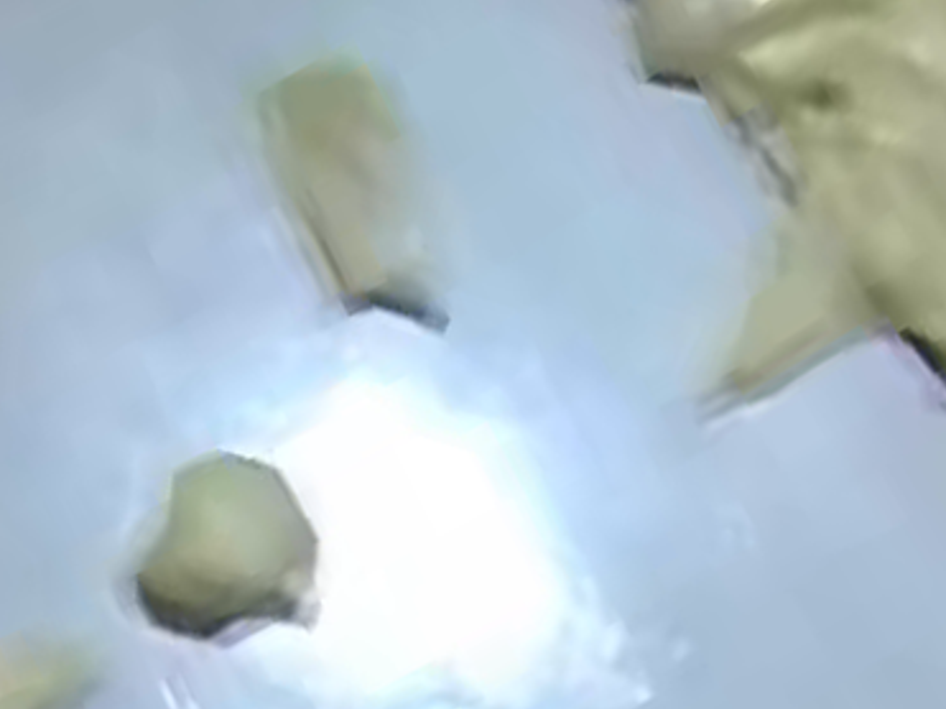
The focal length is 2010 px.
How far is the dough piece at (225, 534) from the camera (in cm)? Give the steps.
Edge pixels: (135, 566), (317, 566)
Physical size ≈ 4.1 cm
Apparent size = 317 - 135 = 182 px
Depth = focal length · physical size / apparent size = 2010 · 4.1 / 182 = 45.3 cm
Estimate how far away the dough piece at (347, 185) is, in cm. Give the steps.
Edge pixels: (320, 60), (371, 305)
Physical size ≈ 6.2 cm
Apparent size = √((371 - 320)² + (305 - 60)²) = 250 px
Depth = focal length · physical size / apparent size = 2010 · 6.2 / 250 = 49.8 cm
